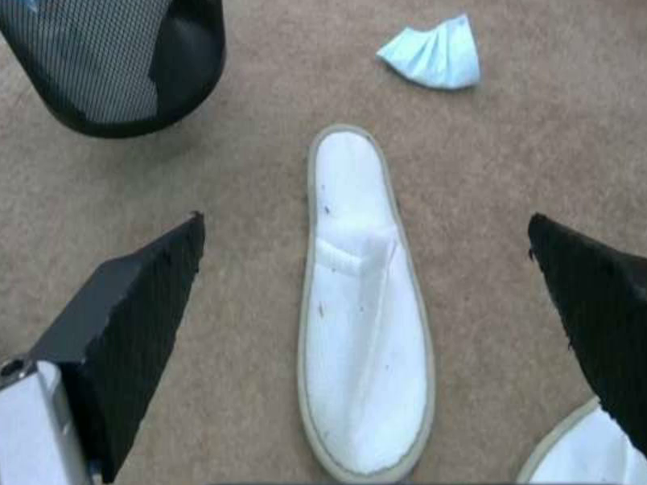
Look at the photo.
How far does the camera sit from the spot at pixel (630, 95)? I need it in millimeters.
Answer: roughly 455 millimeters
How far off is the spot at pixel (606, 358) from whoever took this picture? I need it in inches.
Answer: roughly 3.5 inches
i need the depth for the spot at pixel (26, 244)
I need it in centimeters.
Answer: roughly 37.2 centimeters
